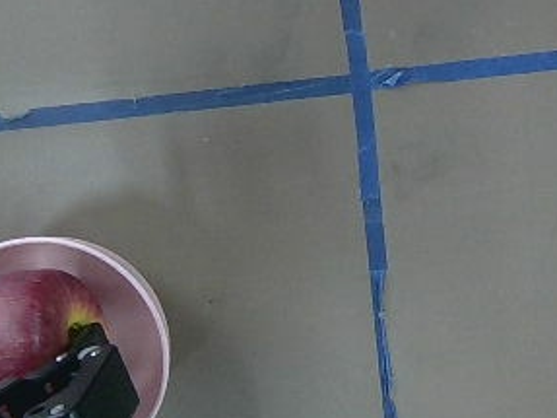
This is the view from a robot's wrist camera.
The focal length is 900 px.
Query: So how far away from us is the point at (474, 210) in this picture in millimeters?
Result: 469 millimeters
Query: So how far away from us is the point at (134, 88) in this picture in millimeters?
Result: 477 millimeters
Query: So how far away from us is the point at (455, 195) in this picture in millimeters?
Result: 469 millimeters
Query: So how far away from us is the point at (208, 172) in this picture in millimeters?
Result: 480 millimeters
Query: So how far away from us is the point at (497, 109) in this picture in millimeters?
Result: 459 millimeters
